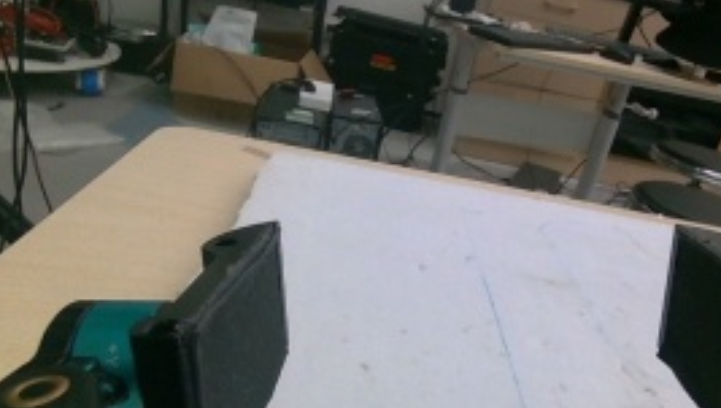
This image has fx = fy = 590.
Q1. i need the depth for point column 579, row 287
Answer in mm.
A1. Around 309 mm

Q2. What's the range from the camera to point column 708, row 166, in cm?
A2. Around 160.7 cm

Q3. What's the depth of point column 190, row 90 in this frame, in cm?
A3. Around 256.7 cm

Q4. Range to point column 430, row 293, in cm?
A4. Around 27.9 cm

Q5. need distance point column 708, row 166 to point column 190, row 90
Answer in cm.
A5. Around 199.5 cm

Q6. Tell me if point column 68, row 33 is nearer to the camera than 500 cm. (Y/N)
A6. Y

